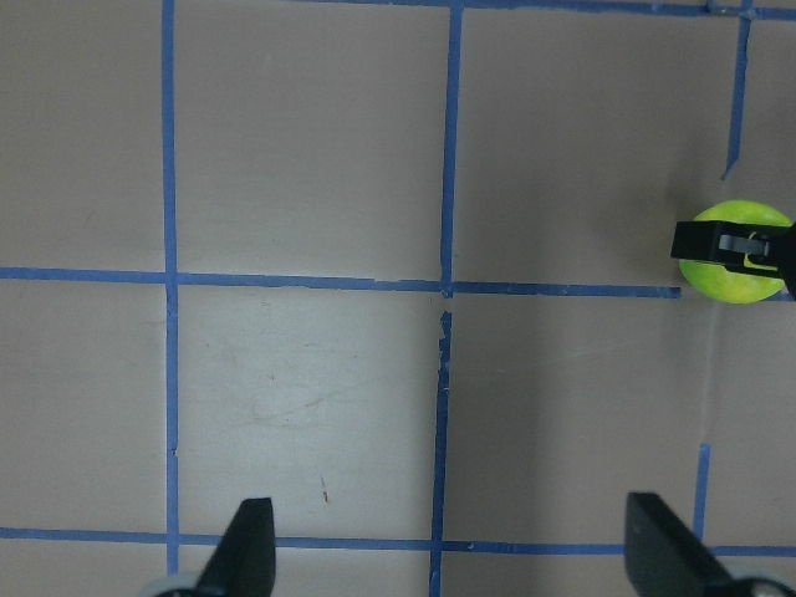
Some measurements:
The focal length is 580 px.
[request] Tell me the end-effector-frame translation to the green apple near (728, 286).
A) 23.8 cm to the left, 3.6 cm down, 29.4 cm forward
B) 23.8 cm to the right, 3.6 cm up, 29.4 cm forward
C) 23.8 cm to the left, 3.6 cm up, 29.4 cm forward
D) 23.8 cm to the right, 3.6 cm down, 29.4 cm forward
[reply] B
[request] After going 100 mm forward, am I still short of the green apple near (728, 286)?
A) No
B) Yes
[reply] B
